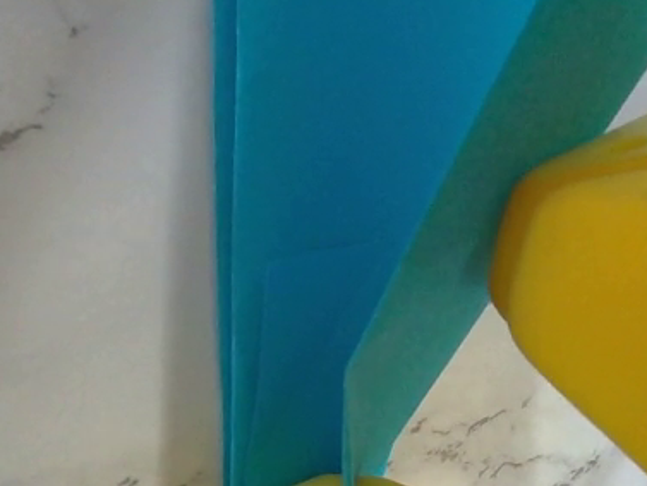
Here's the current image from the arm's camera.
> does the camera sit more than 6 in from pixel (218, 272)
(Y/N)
N.
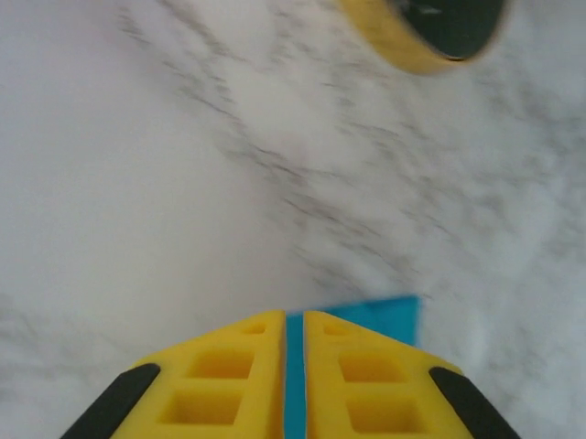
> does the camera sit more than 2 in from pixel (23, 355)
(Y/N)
Y.
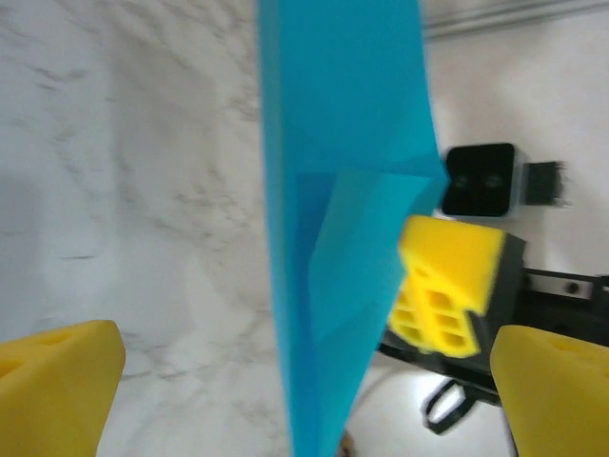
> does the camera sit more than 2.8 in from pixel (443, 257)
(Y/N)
Y.
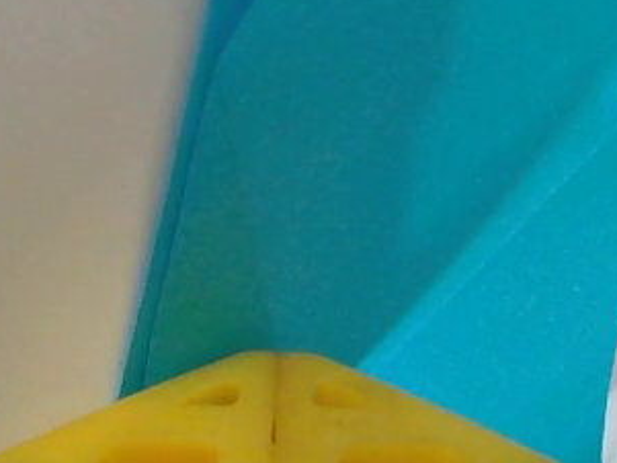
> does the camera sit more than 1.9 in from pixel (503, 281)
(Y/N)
Y.
